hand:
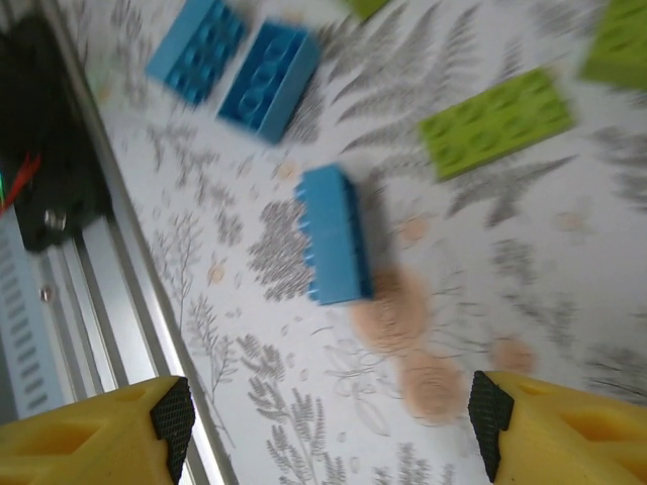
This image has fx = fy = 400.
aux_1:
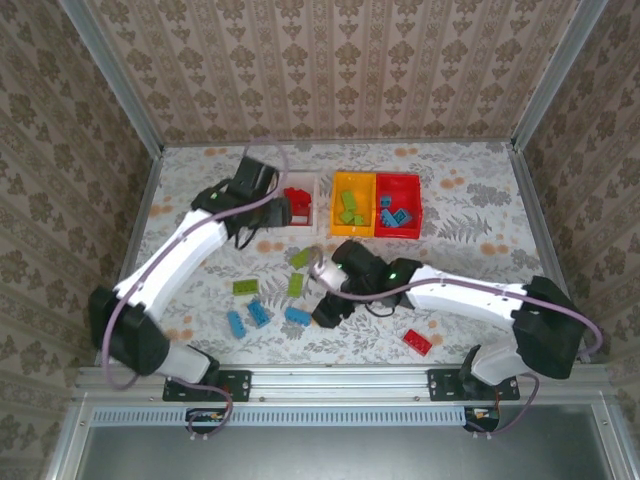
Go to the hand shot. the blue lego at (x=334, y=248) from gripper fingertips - 9 cm
